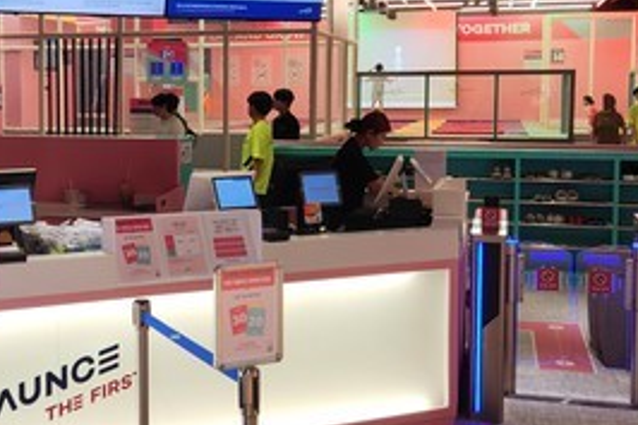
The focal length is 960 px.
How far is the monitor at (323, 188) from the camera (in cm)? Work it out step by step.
Edges: (301, 188), (339, 188)
Actual span ≈ 19.9 cm
Span in pixels = 339 − 301 = 38 px
Depth = focal length × actual span ÷ span in pixels = 960 × 19.9 ÷ 38 = 502.7 cm
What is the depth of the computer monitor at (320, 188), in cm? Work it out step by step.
Edges: (301, 188), (339, 188)
Actual span ≈ 19.9 cm
Span in pixels = 339 − 301 = 38 px
Depth = focal length × actual span ÷ span in pixels = 960 × 19.9 ÷ 38 = 502.7 cm
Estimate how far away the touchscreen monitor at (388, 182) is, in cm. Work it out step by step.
Edges: (405, 159), (368, 205)
Actual span ≈ 31.9 cm
Span in pixels = √((405 − 368)² + (205 − 159)²) = 59 px
Depth = focal length × actual span ÷ span in pixels = 960 × 31.9 ÷ 59 = 519.1 cm
